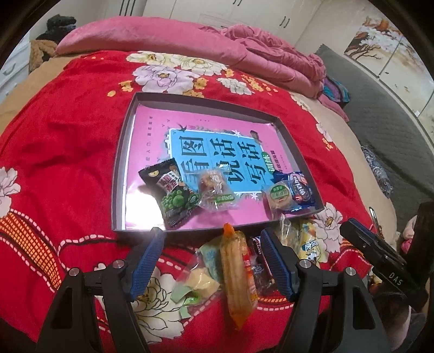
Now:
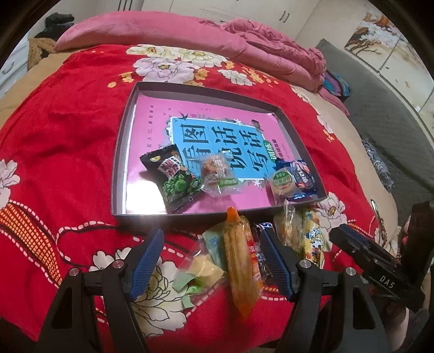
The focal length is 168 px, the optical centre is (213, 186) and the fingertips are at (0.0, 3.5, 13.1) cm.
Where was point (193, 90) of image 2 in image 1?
[192, 100]
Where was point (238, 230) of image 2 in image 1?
[233, 246]
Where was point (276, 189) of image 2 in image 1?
[273, 202]
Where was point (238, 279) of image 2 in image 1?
[234, 292]
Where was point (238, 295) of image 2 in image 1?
[234, 306]
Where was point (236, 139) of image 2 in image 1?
[235, 151]
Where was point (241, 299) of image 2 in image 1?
[236, 310]
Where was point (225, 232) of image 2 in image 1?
[222, 247]
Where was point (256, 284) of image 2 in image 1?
[251, 297]
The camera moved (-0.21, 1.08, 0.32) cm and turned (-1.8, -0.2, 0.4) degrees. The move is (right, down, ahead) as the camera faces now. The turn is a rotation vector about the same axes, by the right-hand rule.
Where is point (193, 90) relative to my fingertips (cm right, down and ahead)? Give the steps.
In image 1: (192, 100)
Lens distortion: too large to triangulate
Depth ≈ 26.3 cm
Right of the camera ≈ -3.7 cm
Down from the camera ≈ -17.2 cm
From the fingertips = (right, down, depth) − fingertips = (-3.7, -17.2, 26.3) − (0.0, 3.5, 13.1) = (-3.7, -20.7, 13.2) cm
Would closing now pinch that exact spot? no
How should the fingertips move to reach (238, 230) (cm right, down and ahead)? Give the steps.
In image 1: (233, 246)
Lens distortion: too large to triangulate
Depth ≈ 14.7 cm
Right of the camera ≈ 2.2 cm
Down from the camera ≈ 4.0 cm
From the fingertips = (right, down, depth) − fingertips = (2.2, 4.0, 14.7) − (0.0, 3.5, 13.1) = (2.2, 0.5, 1.6) cm
Would closing now pinch that exact spot? maybe
